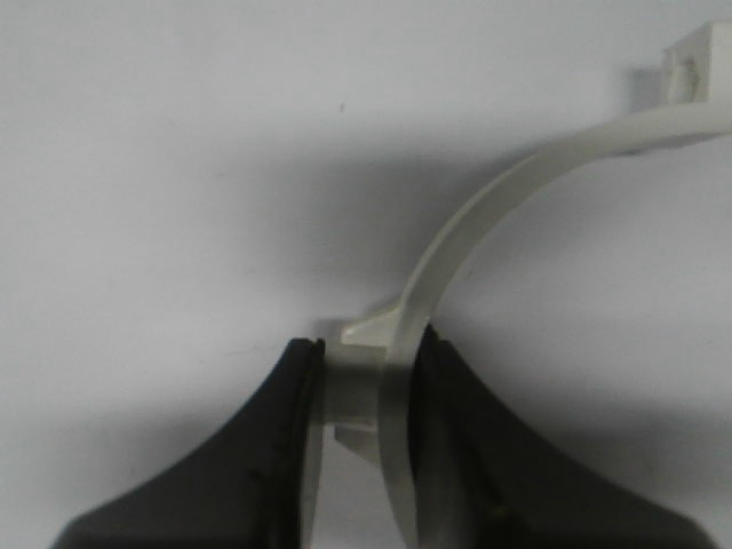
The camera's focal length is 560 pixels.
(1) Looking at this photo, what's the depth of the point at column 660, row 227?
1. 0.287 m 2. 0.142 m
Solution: 2
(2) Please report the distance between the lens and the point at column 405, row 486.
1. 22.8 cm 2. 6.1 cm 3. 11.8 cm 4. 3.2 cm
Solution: 3
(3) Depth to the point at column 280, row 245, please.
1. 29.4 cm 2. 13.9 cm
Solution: 2
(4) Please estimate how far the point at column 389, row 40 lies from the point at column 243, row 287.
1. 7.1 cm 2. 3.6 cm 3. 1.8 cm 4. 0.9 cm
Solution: 1
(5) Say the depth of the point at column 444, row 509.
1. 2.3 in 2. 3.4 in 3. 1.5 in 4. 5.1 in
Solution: 2
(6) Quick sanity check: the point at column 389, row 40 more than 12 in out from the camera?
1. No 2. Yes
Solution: 1
